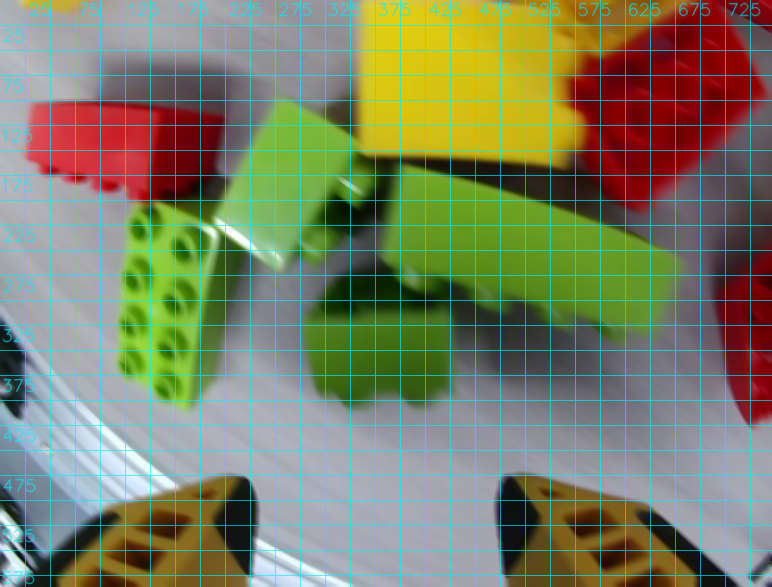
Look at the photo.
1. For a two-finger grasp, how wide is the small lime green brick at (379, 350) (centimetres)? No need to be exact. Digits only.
3
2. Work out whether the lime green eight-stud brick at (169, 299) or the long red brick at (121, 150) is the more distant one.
lime green eight-stud brick
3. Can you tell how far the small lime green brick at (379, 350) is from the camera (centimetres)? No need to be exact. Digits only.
8
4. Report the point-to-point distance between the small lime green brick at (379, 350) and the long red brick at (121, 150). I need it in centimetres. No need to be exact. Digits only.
8
